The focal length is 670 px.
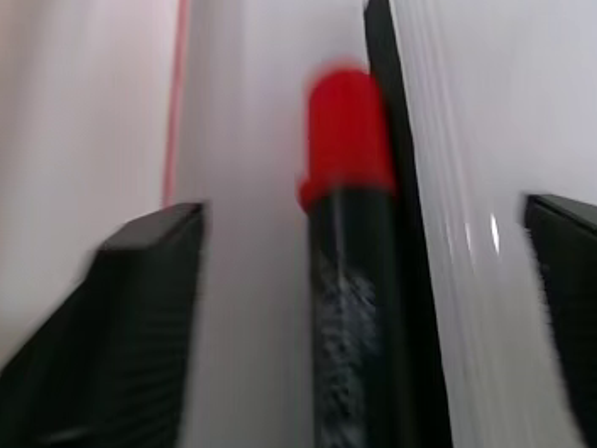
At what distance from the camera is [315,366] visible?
0.112m

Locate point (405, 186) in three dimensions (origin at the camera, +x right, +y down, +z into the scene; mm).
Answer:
(22, -8, 136)

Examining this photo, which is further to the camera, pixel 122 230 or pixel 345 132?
pixel 345 132

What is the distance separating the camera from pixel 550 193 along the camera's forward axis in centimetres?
10.4

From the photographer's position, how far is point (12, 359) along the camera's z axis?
0.225 feet

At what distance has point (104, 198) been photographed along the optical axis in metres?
0.137

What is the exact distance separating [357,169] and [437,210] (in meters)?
0.017

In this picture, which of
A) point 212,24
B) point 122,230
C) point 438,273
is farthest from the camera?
point 212,24

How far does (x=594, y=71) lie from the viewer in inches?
4.20

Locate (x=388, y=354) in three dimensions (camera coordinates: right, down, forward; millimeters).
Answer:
(15, 21, 110)

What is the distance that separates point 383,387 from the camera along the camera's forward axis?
10.7cm

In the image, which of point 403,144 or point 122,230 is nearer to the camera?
point 122,230

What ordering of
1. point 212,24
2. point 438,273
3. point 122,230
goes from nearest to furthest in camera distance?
point 122,230, point 438,273, point 212,24

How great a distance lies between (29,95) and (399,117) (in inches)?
3.20

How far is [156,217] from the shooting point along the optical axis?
101 mm

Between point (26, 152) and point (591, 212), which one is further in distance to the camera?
point (26, 152)

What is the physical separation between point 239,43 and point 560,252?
0.095m

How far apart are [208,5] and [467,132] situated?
74 mm

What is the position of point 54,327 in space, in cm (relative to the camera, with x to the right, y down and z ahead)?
(-2.5, 1.1, 7.0)

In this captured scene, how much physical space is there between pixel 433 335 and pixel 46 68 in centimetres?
10.2

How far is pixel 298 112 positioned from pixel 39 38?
2.48 inches

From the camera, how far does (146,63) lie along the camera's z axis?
15.5 cm

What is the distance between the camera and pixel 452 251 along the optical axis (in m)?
0.123
